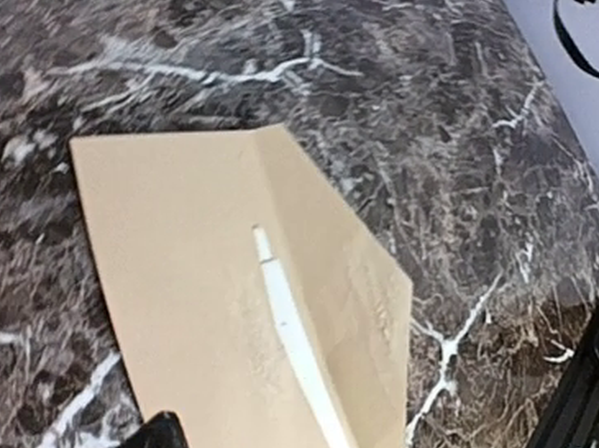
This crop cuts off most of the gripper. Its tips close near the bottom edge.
[request] Would the hand remain short of the white strip at [291, 330] following a 30 centimetres forward move along its axis? True or false?
[reply] False
[request] left or right of the gripper, the white strip at [291, 330]?
[reply] Left
